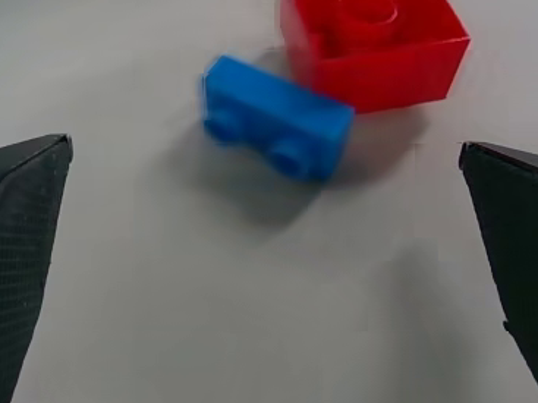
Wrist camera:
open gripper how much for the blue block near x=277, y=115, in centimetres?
1.7 centimetres
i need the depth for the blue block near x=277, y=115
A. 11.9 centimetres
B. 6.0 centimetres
A.
